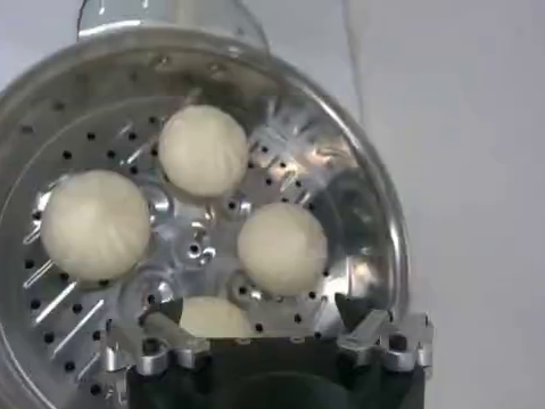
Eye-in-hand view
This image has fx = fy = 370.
(1) the smooth cream-white bun at [96, 218], width
Measure in cm. No need to be exact. Spell it out.
Solution: seven centimetres
